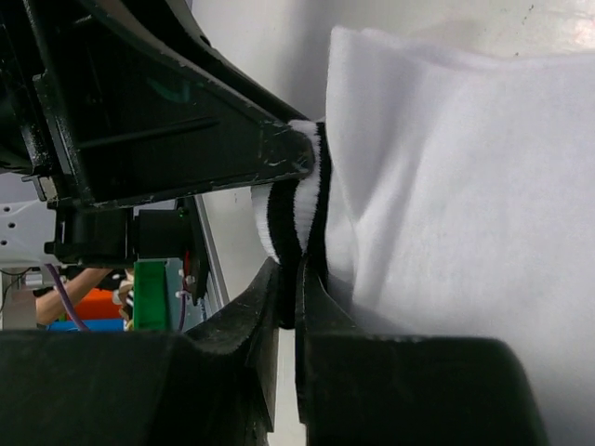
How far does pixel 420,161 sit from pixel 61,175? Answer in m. ~0.125 metres.
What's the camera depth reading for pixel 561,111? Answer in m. ~0.070 metres.
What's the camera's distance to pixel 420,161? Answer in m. ~0.100 metres.
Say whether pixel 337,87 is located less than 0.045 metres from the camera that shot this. No.
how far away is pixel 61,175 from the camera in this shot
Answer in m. ~0.132 metres.
